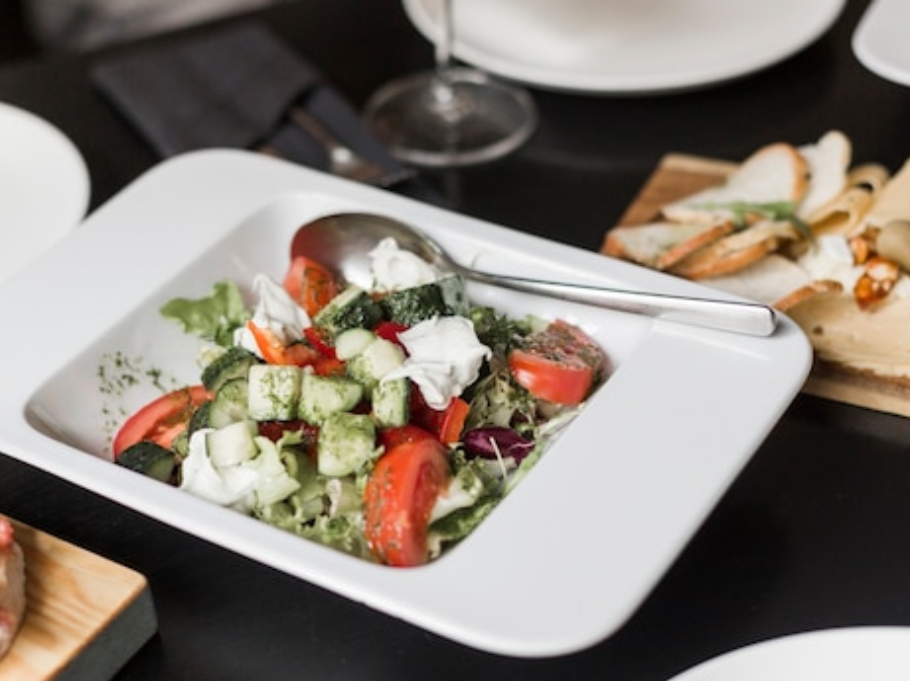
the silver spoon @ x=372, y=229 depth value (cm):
87
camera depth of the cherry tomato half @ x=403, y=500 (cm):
74
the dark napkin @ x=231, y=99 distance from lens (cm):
107
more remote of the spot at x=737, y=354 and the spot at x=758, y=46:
spot at x=758, y=46
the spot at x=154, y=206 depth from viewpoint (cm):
90
